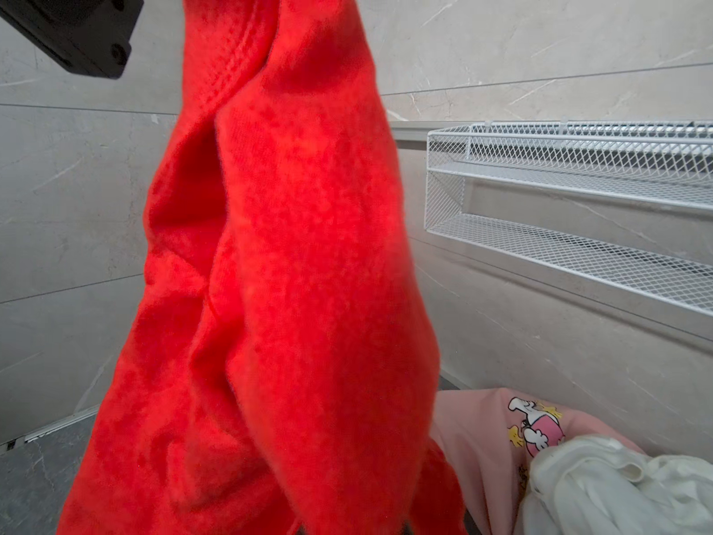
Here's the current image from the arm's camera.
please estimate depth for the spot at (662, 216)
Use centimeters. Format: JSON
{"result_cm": 33.2}
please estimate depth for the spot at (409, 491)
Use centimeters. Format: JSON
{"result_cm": 6.3}
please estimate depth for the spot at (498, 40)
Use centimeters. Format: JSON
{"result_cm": 41.8}
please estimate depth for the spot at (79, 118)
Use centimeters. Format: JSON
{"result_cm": 44.1}
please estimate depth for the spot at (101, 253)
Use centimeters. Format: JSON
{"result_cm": 50.5}
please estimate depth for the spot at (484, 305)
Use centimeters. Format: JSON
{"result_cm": 51.4}
